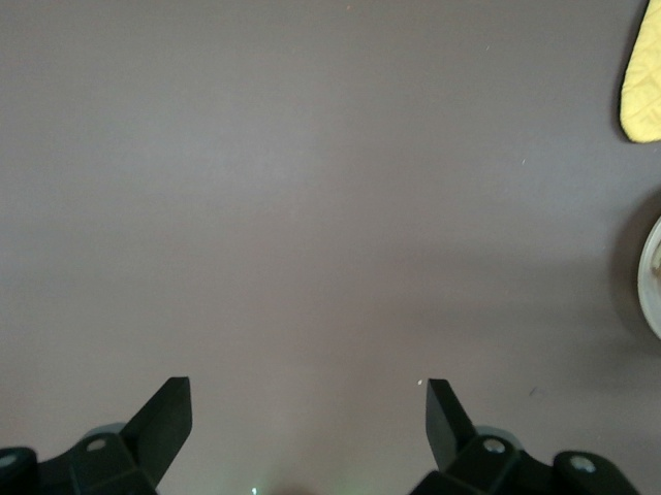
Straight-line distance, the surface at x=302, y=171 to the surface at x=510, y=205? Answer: 0.333m
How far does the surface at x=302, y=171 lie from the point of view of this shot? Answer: 0.639m
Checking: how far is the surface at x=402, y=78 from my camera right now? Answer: 0.611m
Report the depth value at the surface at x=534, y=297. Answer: 0.643m
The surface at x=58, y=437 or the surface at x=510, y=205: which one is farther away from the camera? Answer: the surface at x=58, y=437
